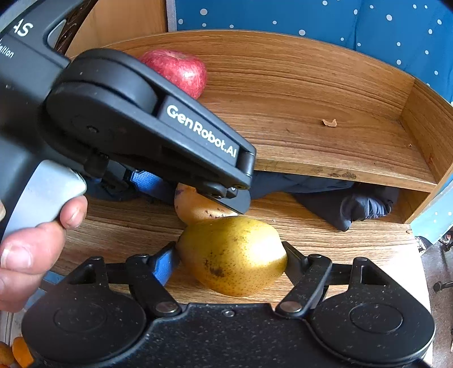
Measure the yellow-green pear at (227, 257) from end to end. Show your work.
True size: about 6.1 cm
Endpoints: (182, 263), (285, 250)
Size in pixels = sqrt((285 - 182)^2 + (263 - 250)^2) = 104 px
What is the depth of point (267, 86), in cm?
19.4
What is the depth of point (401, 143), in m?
0.160
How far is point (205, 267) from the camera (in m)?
0.113
